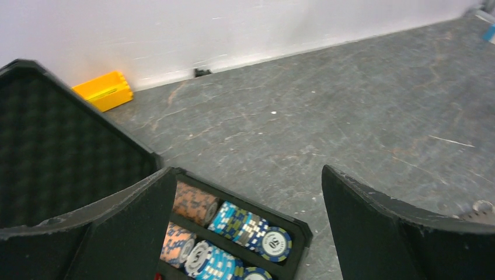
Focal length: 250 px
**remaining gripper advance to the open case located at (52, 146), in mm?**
108 mm

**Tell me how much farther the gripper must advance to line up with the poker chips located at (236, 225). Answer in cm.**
2.8 cm

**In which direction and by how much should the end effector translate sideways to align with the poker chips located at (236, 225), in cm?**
left 1.5 cm

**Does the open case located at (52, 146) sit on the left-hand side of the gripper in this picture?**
yes

